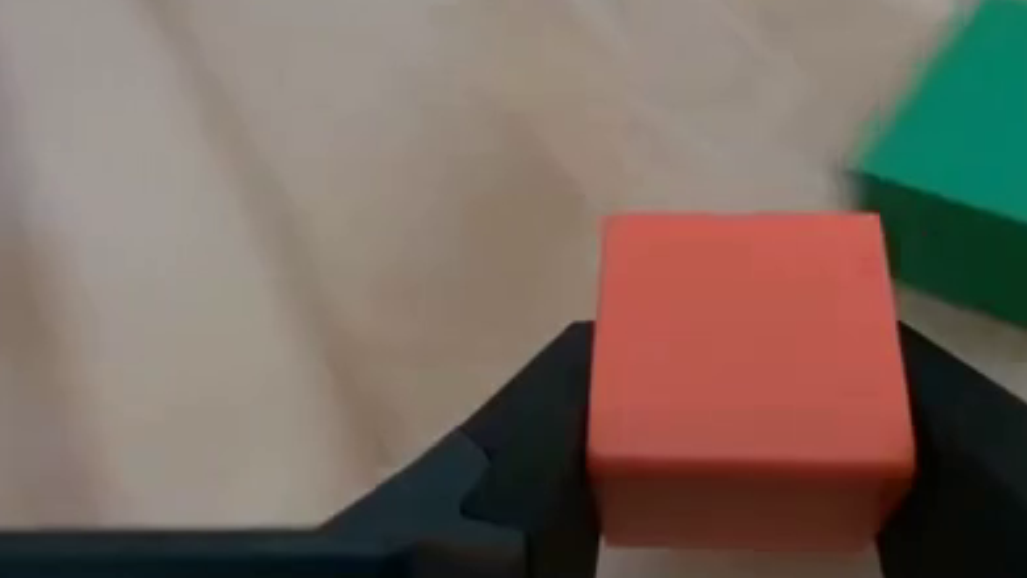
Q1. Would pushing the green block near column 1009, row 148 to the right, as seen from the camera, move it toward the red-orange cube near column 739, row 371?
A1. no

Q2. If a box is put right beside the red-orange cube near column 739, row 371 on its right-hand side in the picture, is it horizontally closer to the green block near column 1009, row 148 than the red-orange cube near column 739, row 371 is?
A2. yes

Q3. A horizontal line sweeps down the photo from the top edge. Which of the green block near column 1009, row 148 or the red-orange cube near column 739, row 371 does it touch first?
A3. the green block

